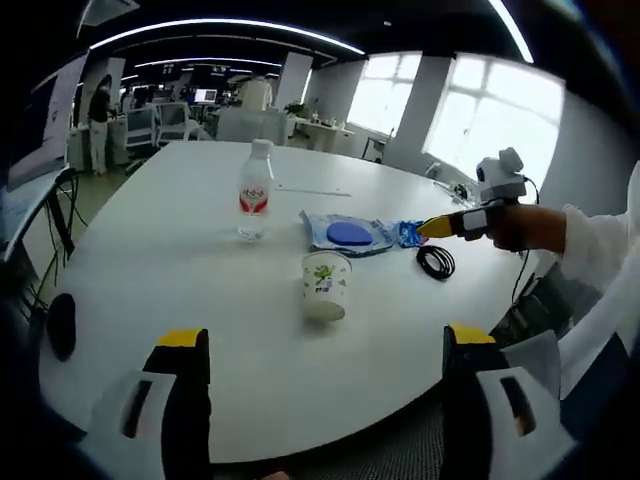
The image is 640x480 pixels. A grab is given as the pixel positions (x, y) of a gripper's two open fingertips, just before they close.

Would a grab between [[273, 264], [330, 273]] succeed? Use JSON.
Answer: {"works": false, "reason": "finger_hits_object"}

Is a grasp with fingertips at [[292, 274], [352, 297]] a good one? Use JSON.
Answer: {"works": true}

